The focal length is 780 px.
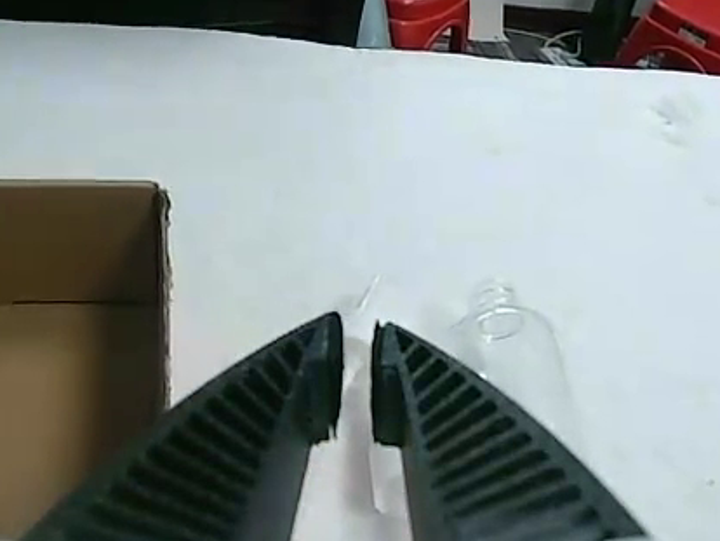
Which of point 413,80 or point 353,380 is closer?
point 353,380

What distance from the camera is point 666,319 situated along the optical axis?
0.322m

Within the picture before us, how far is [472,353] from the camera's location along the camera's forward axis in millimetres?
288

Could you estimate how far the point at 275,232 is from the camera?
1.072ft

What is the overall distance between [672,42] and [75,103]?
1.367m

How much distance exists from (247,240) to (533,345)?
121mm

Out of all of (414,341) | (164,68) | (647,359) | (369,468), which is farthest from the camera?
(164,68)

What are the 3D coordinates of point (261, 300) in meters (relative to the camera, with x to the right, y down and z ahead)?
(-0.037, 0.011, 0.298)

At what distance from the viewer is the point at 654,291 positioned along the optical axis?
333mm

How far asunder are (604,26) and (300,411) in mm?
2183

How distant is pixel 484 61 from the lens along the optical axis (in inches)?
18.34

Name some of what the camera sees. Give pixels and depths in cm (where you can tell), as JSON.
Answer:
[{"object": "clear topless bottle", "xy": [512, 340]}, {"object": "box wall", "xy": [159, 260], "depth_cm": 24.6}]

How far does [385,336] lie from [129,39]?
0.348m

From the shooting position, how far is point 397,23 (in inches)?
53.81

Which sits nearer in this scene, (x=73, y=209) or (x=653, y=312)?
(x=73, y=209)

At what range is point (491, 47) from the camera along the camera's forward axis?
212.2cm

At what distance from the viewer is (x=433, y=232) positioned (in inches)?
13.45

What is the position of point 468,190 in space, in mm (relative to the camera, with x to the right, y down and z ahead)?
(52, -38, 368)
